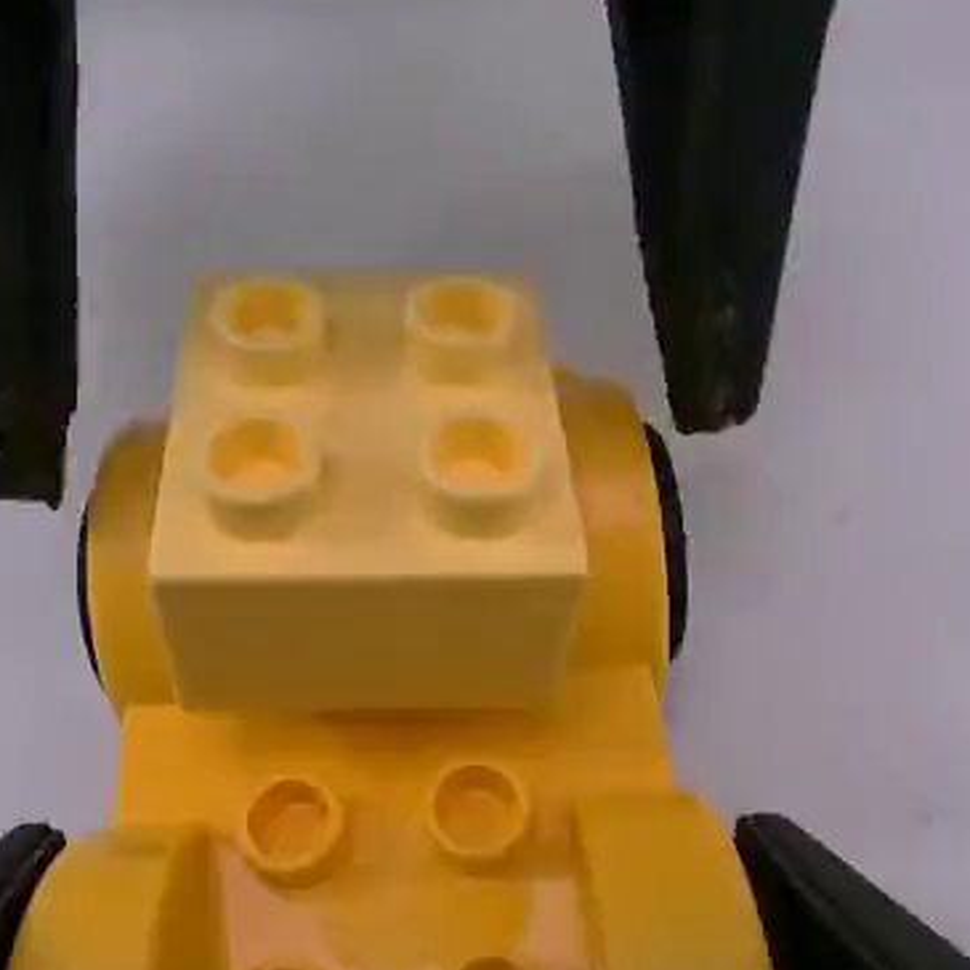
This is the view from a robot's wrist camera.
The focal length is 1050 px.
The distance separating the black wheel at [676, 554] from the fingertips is 42 millimetres.
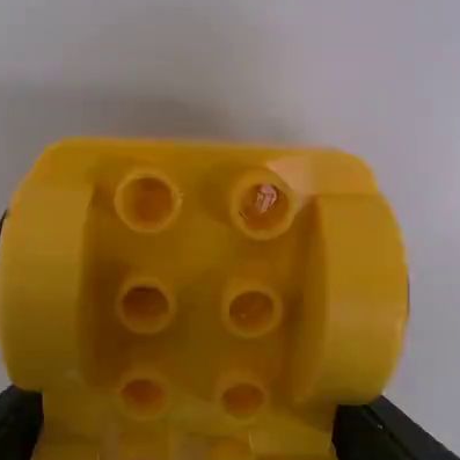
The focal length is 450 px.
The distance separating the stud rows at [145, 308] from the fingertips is 36 millimetres.
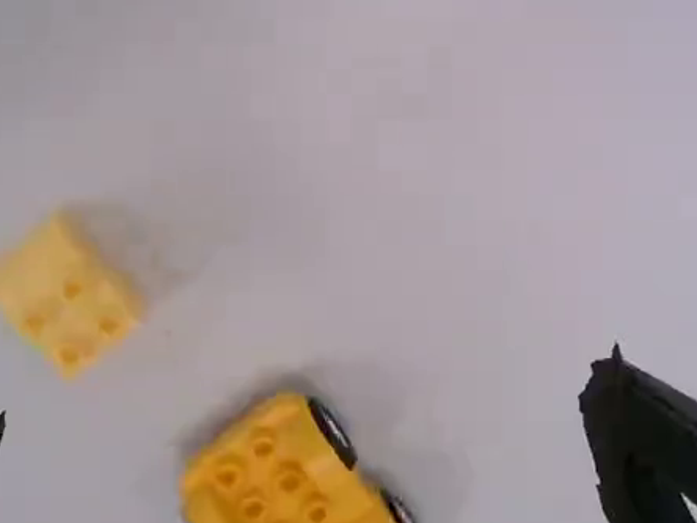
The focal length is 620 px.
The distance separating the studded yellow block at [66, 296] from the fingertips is 126 millimetres.
